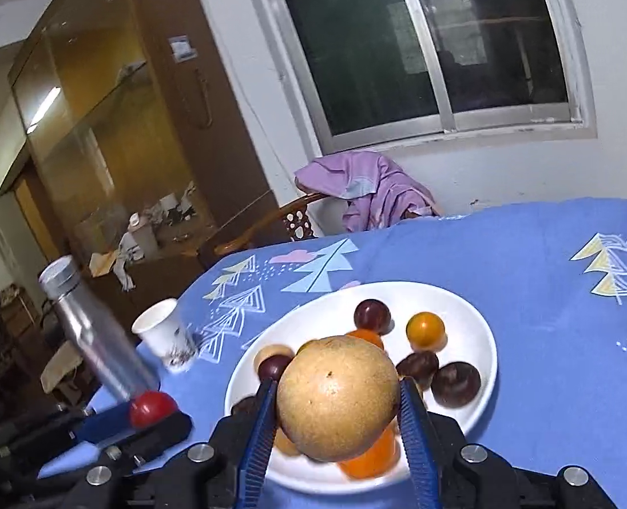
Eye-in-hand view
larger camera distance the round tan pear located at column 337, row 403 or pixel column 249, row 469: round tan pear located at column 337, row 403
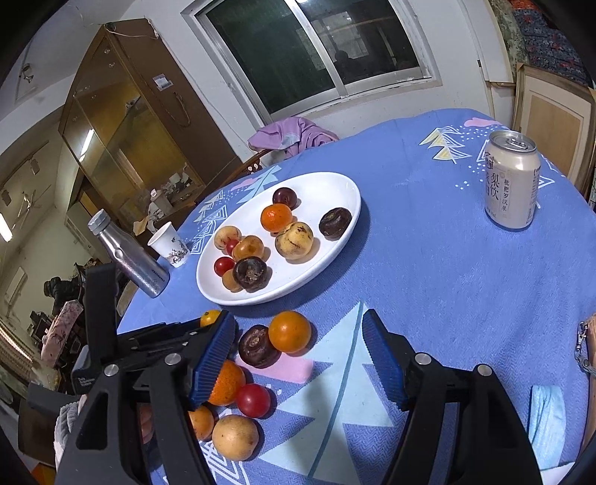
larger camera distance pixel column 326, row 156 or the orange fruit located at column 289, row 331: pixel column 326, row 156
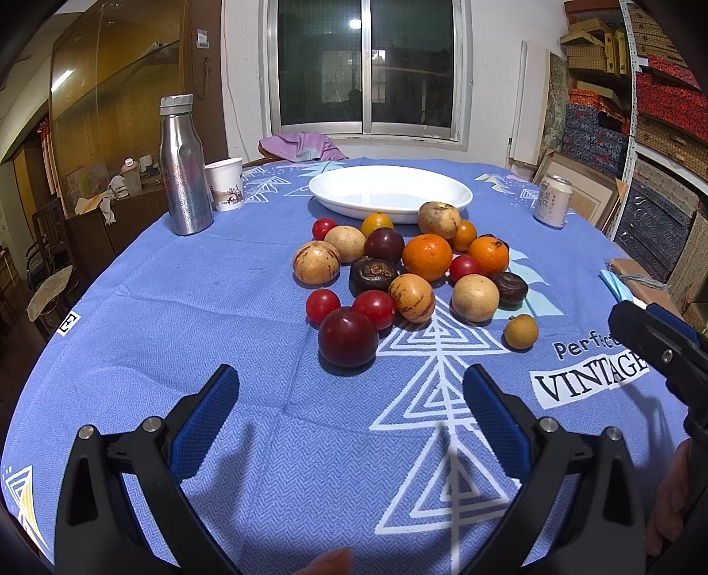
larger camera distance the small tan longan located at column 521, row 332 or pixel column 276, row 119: pixel column 276, row 119
